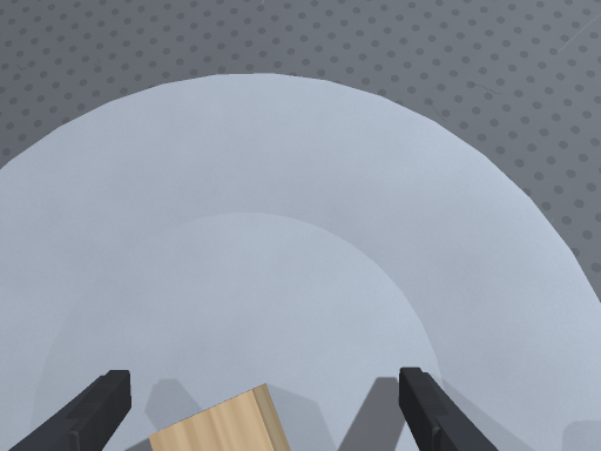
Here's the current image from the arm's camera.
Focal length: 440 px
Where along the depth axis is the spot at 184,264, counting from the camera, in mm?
174
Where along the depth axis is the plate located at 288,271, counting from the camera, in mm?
171
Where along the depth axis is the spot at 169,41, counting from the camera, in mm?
210
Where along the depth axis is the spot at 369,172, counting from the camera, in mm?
173
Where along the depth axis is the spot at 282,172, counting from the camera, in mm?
178
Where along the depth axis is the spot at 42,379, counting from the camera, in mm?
164
